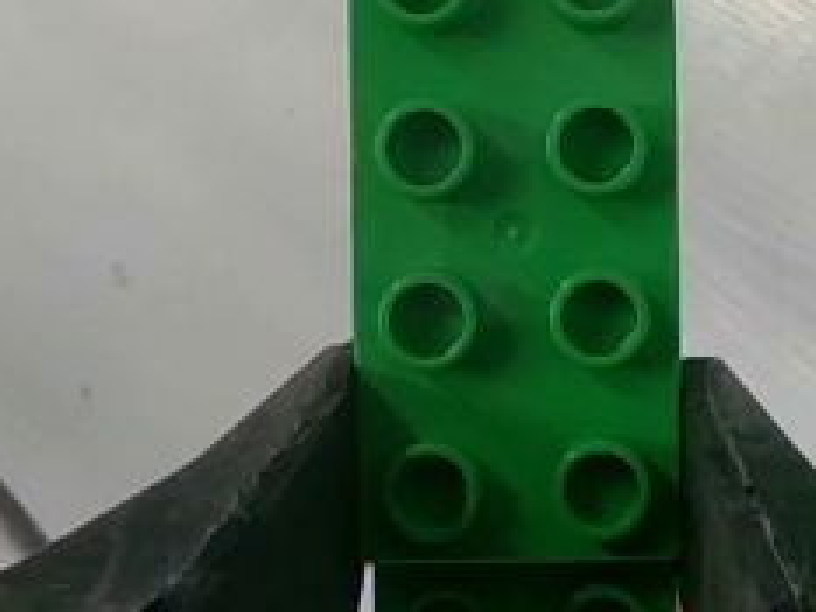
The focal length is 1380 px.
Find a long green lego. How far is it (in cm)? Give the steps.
Position in the image: (513, 26)
Edge pixels: (355, 348), (677, 342)
Size in pixels = √((677 - 355)² + (348 - 342)²) = 322 px
Actual size ≈ 2.9 cm
Depth = focal length × actual size / size in pixels = 1380 × 2.9 / 322 = 12.4 cm
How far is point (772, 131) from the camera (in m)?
0.36
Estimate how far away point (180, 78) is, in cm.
46.0
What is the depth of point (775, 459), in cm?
11.0
